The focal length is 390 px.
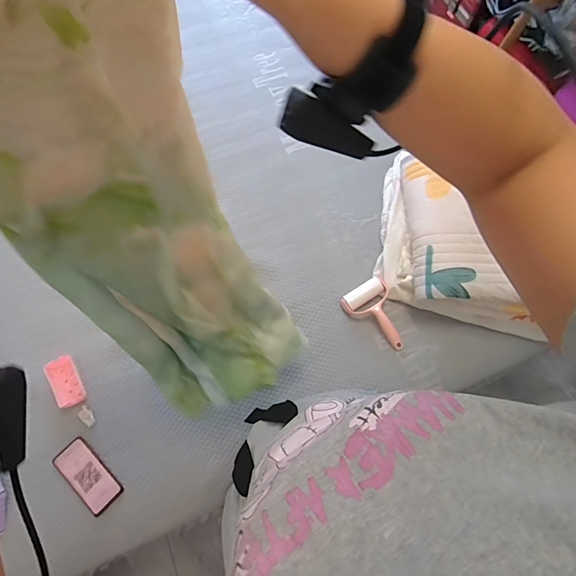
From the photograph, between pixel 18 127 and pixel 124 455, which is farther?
pixel 124 455

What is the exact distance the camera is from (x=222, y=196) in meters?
1.003

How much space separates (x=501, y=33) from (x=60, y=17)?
213.3 centimetres

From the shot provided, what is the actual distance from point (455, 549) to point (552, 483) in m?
0.062

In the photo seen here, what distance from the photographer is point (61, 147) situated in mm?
364

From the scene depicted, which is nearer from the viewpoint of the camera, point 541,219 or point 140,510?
point 541,219

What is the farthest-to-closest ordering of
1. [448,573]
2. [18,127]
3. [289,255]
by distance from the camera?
[289,255]
[18,127]
[448,573]

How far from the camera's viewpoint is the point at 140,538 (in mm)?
887

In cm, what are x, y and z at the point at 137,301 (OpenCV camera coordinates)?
(-24.8, 2.3, 63.6)

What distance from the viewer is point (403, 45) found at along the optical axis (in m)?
0.223

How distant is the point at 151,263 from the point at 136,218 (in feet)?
0.310

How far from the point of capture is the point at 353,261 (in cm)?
103.0

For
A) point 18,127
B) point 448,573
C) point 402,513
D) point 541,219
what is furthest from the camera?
point 18,127

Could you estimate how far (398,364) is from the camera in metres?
0.940

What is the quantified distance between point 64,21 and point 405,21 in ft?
0.757

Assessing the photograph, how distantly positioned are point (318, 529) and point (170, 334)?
1.747 feet

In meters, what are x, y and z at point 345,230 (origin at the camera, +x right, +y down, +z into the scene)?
(0.156, -0.156, 1.041)

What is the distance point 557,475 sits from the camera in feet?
0.663

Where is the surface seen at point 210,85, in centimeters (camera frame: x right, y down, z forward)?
(-18.6, -48.9, 93.0)

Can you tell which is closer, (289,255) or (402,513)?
(402,513)

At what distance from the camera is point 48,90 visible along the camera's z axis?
309mm

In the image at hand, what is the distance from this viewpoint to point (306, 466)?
0.921 ft

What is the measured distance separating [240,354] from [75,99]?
53.2 cm
